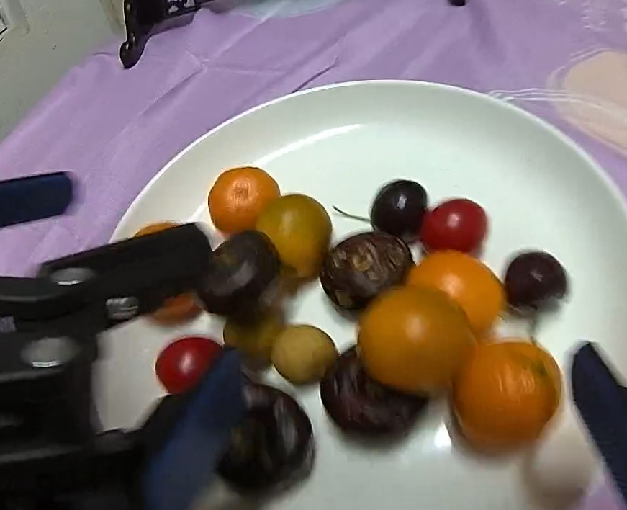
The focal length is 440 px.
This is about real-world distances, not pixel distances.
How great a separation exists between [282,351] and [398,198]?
8.5 cm

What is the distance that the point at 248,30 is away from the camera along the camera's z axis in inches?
16.93

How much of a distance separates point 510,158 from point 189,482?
21.3cm

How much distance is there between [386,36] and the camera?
0.360 meters

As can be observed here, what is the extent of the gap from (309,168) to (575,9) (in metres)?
0.360

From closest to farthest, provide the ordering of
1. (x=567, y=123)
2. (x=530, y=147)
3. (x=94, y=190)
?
(x=530, y=147) → (x=567, y=123) → (x=94, y=190)

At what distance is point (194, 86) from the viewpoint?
364 millimetres

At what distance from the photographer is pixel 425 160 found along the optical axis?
0.781 feet

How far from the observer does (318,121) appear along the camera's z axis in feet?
0.844

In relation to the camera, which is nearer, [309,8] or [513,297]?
[513,297]

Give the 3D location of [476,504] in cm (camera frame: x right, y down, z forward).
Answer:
(5.2, 8.9, 13.1)

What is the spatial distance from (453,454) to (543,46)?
1.109ft

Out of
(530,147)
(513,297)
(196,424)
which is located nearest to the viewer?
(196,424)

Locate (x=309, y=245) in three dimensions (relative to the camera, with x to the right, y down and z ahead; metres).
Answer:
(-0.002, -0.004, 0.194)

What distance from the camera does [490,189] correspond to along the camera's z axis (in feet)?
0.713

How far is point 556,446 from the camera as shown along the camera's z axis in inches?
5.18

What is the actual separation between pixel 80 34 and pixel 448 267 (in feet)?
4.763

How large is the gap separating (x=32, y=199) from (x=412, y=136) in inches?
7.95

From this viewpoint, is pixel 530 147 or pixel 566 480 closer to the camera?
pixel 566 480

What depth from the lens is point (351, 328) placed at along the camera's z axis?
0.193 metres

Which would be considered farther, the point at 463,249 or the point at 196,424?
the point at 463,249

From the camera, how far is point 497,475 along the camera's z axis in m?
0.138

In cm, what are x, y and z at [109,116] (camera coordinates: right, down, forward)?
(-19.8, -12.4, 37.3)
